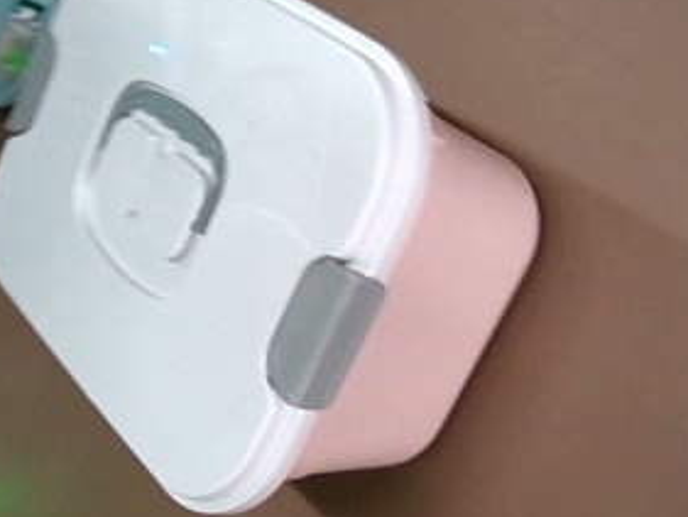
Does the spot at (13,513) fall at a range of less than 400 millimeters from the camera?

No.

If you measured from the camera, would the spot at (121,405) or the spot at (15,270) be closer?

spot at (121,405)

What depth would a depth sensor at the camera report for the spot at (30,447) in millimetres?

871

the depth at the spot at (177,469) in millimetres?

466

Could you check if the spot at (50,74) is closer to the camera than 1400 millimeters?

Yes.

